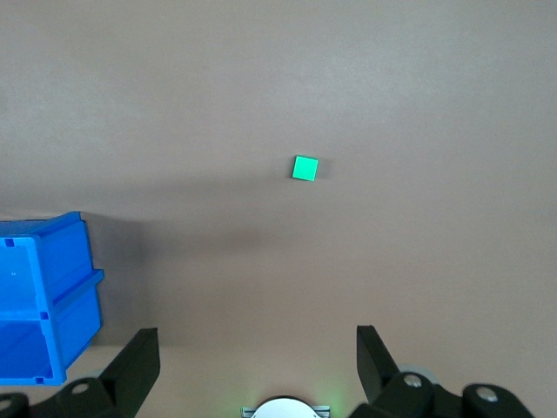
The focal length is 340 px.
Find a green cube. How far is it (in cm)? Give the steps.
Location: (305, 165)
Edge pixels: (303, 180), (307, 156)
Size in the image = sqrt((307 - 303)^2 + (180 - 156)^2) = 24 px
Physical size ≈ 3.8 cm
Distance = focal length * physical size / size in the image = 340 * 3.8 / 24 = 53.8 cm
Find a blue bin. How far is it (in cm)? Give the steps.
Location: (49, 278)
Edge pixels: (51, 219), (51, 384)
Size in the image = 384 - 219 = 165 px
Physical size ≈ 26.3 cm
Distance = focal length * physical size / size in the image = 340 * 26.3 / 165 = 54.2 cm
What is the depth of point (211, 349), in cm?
67.9
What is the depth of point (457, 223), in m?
0.588
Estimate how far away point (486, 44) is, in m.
0.515
